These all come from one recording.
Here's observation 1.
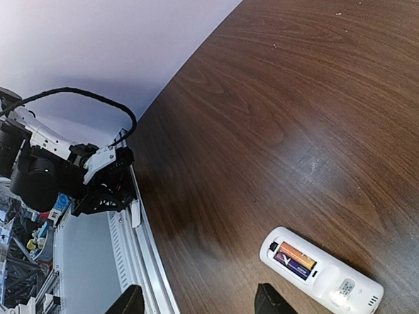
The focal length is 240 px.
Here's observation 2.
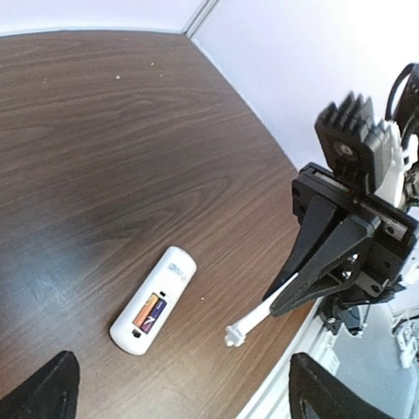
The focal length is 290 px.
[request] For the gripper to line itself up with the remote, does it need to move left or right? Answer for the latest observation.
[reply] left
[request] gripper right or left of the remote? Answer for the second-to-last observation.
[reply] left
